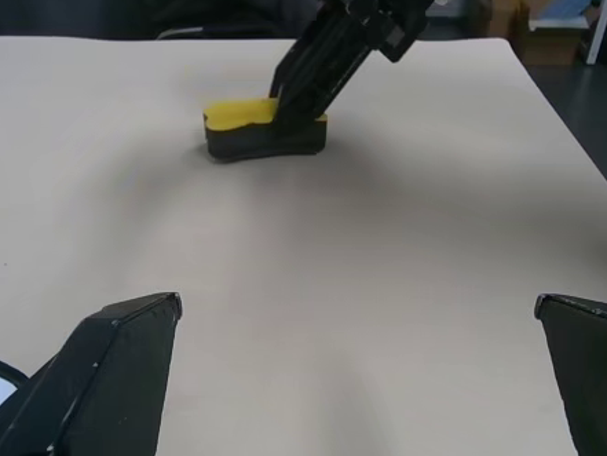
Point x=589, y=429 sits 8 centimetres from the camera.
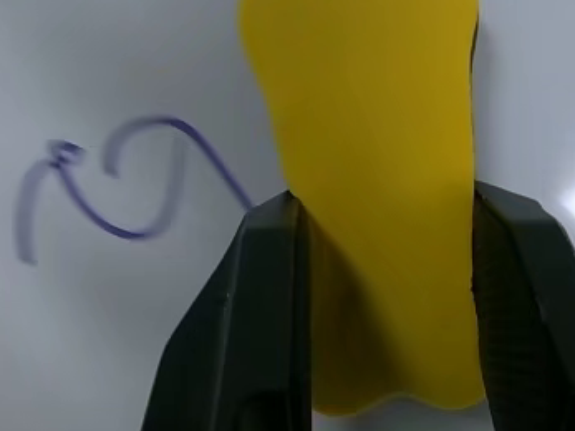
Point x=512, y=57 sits 11 centimetres from the camera.
